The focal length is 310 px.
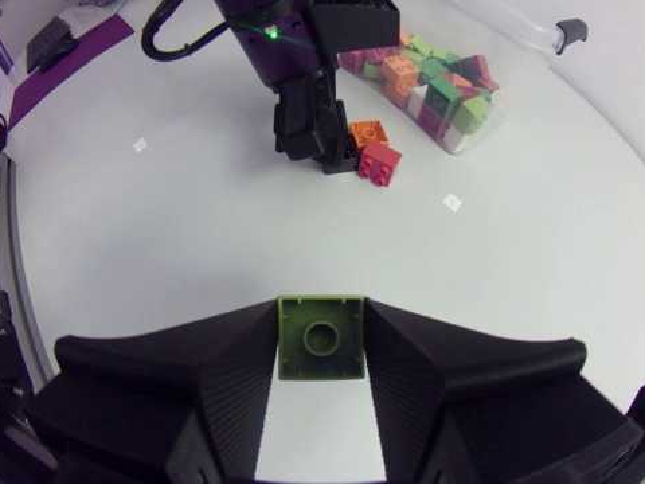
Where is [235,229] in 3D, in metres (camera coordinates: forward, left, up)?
(0.260, 0.076, 0.011)

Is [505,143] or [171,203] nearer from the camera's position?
[171,203]

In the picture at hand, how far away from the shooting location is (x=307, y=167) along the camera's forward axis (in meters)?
0.286

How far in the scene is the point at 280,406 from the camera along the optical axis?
204mm

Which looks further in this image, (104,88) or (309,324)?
(104,88)

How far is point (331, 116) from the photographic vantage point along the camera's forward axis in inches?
7.05

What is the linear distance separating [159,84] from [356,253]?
0.360m

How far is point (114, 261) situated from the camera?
0.245 m

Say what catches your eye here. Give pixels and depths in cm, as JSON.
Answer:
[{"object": "green brick", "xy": [321, 340], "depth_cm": 10.7}, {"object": "container", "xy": [452, 94], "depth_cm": 23.3}, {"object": "orange brick", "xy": [367, 133], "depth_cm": 28.1}]

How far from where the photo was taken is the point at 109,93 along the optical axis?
1.135ft

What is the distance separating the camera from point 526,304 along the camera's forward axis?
9.21 inches

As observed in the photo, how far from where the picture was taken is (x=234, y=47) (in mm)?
375

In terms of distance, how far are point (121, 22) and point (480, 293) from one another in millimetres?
864

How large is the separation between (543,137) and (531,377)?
0.422m

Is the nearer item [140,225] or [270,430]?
[270,430]

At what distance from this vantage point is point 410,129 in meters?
0.309

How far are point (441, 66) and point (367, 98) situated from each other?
0.403ft

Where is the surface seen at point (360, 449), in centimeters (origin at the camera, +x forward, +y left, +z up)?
(19.1, -2.8, -15.7)
